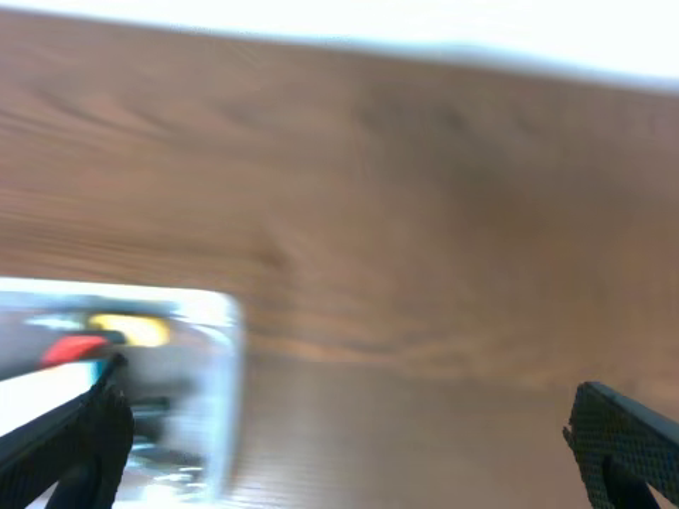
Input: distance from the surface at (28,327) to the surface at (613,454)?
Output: My estimate is 0.478 metres.
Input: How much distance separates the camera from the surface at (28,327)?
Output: Estimated at 0.421 metres.
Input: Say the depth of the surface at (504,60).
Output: About 0.500 metres from the camera.
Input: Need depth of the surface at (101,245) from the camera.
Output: About 0.443 metres.
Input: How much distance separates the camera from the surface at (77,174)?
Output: The camera is 0.459 metres from the surface at (77,174).
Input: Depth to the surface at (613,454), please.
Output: The depth is 0.079 metres.
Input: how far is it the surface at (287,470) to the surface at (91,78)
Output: About 0.441 metres apart.
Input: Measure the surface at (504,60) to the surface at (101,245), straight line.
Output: Somewhere around 0.463 metres.
